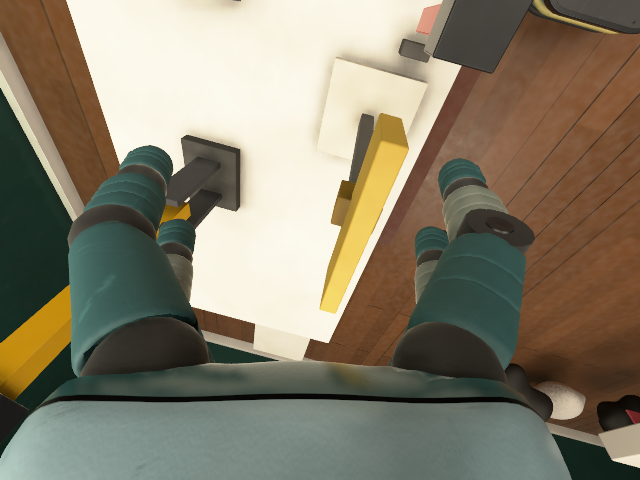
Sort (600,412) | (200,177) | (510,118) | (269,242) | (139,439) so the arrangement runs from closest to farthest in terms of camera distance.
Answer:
(139,439) → (200,177) → (269,242) → (510,118) → (600,412)

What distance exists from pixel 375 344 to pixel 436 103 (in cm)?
251.4

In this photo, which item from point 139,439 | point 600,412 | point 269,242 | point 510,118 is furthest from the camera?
point 600,412

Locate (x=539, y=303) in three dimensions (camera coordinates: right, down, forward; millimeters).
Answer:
(1604, 464, 1907)

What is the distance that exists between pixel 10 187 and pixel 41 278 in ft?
2.363

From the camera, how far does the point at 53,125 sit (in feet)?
5.354

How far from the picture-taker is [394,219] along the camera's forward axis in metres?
1.638

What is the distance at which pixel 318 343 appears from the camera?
2.811 meters

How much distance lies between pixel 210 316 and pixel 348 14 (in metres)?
2.938

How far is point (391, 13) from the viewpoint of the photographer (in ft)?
1.481

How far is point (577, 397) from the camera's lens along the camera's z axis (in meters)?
1.941

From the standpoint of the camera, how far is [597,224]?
1.456 meters

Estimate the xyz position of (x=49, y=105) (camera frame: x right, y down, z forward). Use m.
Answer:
(-1.605, -0.798, 1.549)

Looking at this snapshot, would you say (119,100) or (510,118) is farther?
(510,118)

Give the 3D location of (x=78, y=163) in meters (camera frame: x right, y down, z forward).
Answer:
(-1.657, -0.525, 1.791)

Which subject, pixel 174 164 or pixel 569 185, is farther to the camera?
pixel 569 185

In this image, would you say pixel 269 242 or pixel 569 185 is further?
pixel 569 185

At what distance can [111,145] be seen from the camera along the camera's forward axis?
5.429ft

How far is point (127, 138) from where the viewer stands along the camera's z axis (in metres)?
0.694

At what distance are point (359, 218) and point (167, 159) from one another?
0.141 m

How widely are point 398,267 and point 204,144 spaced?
1.597 m

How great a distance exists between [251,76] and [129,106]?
332 mm

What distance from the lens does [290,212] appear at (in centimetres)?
76.0
